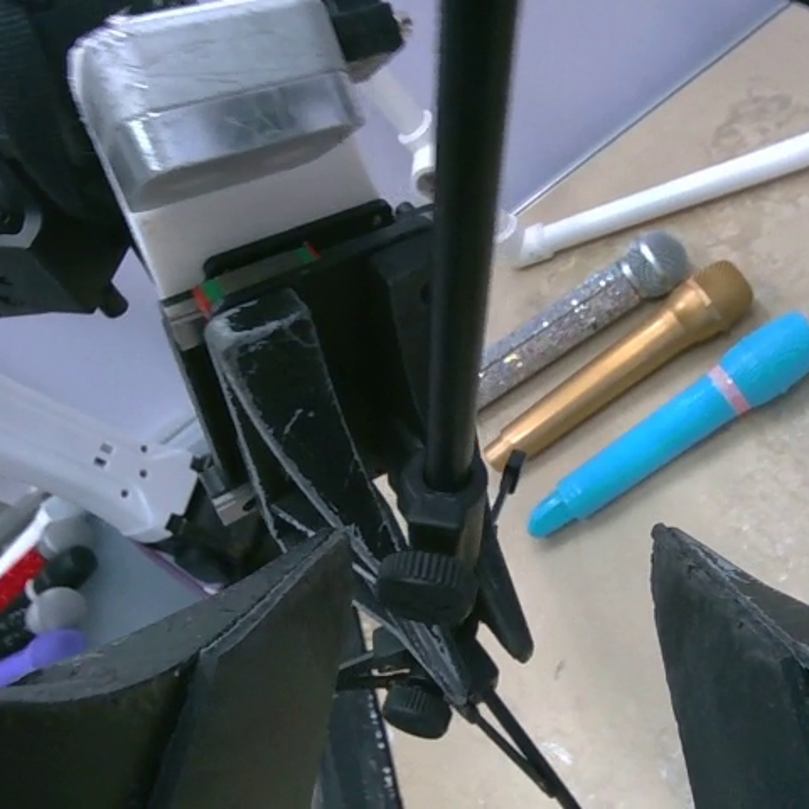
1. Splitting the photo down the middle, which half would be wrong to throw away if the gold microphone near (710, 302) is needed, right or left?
right
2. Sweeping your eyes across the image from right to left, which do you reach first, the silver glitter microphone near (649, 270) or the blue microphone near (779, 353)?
the blue microphone
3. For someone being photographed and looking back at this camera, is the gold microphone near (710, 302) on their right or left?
left
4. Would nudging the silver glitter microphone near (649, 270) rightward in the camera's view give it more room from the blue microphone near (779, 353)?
no
